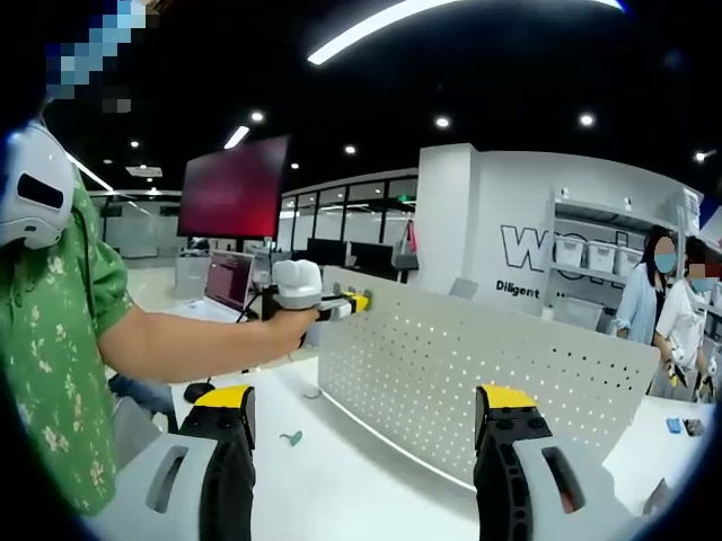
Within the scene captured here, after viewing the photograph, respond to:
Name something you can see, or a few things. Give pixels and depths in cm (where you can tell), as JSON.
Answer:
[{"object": "plate", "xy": [474, 372], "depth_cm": 32.8}, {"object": "green patterned sleeve", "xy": [107, 278]}, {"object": "white table", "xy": [339, 485]}]

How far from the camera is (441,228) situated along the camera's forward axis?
2619 millimetres

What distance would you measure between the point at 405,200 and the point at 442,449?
152.49 inches

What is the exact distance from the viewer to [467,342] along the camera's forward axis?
339 mm

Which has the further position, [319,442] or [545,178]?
[545,178]

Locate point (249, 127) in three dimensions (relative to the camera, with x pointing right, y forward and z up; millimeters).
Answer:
(-1637, 2618, 2163)

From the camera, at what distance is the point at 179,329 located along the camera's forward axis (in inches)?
9.15

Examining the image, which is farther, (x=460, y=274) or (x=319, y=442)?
(x=460, y=274)

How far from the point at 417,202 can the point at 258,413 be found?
9.267 feet

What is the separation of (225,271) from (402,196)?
11.511 feet

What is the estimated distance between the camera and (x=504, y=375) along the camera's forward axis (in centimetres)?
29.1

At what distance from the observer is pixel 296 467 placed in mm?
352

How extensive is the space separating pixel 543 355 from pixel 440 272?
2481 mm

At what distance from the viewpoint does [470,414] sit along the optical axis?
1.070 feet

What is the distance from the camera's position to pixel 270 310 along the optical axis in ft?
1.28

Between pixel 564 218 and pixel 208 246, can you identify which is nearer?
pixel 564 218

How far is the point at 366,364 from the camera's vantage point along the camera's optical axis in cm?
50.3

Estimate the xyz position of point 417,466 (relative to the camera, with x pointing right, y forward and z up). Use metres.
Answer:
(0.114, 0.384, -0.399)
